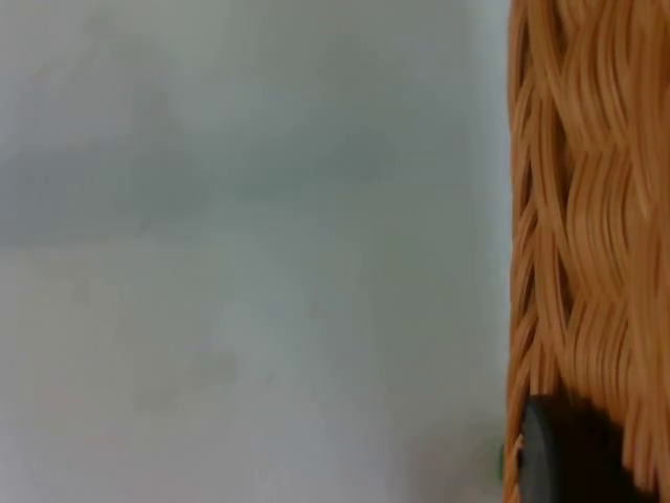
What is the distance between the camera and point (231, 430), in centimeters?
About 25.0 cm
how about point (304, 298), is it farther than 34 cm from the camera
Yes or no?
No
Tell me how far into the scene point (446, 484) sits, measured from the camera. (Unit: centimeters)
About 29.4 cm
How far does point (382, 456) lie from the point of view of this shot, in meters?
About 0.280 m
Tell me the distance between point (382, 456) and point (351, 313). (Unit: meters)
About 0.063 m
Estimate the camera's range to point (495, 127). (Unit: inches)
About 13.0 in
